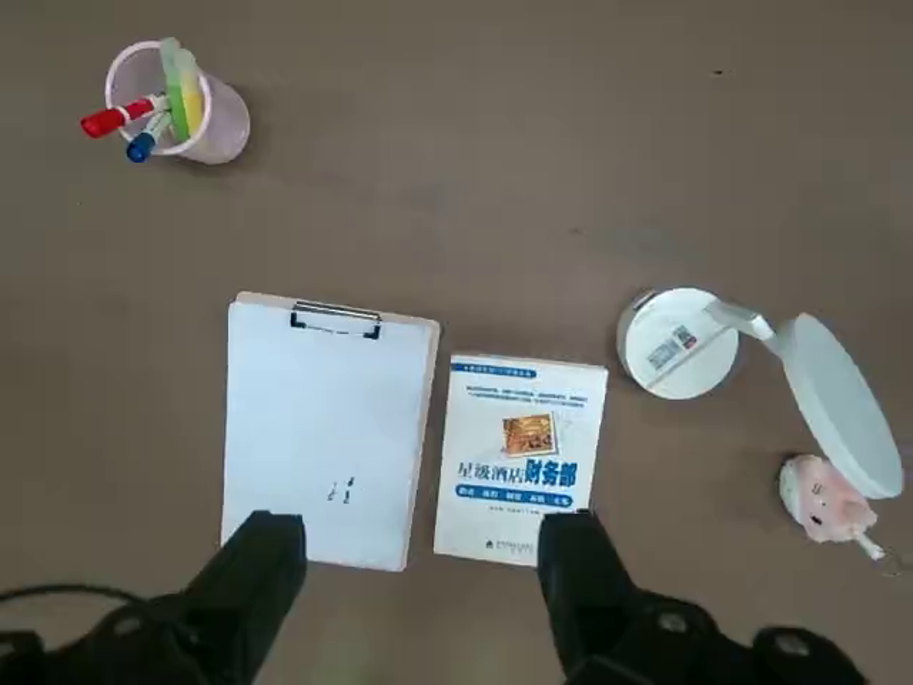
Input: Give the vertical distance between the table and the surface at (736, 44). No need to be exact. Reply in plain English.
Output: Measured up from the table, the surface at (736, 44) is at 0 cm.
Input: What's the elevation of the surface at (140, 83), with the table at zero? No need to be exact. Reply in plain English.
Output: The surface at (140, 83) is 6 cm above the table.
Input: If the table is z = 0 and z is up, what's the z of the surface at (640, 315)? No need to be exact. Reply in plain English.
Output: The surface at (640, 315) is 4 cm above the table.
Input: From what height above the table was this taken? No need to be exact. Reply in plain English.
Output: The lens's height over the table is 59 cm.
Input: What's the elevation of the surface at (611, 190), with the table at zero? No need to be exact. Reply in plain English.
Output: The surface at (611, 190) is 0 cm above the table.
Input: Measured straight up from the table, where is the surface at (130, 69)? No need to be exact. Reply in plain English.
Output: Relative to the table, the height of the surface at (130, 69) is 8 cm.
